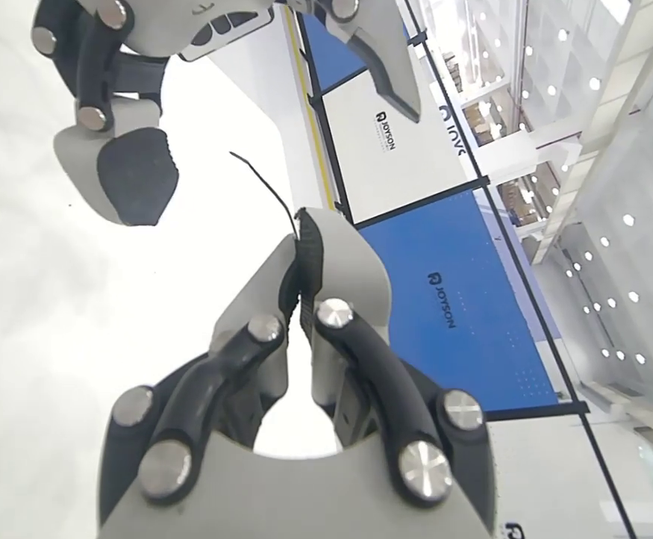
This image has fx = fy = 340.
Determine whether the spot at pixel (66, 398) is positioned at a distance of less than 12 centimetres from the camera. no
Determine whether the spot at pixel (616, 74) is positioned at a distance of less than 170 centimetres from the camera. no
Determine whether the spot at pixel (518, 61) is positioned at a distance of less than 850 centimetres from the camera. yes
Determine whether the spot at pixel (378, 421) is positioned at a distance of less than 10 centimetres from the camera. yes
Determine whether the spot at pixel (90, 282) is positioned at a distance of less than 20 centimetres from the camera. no
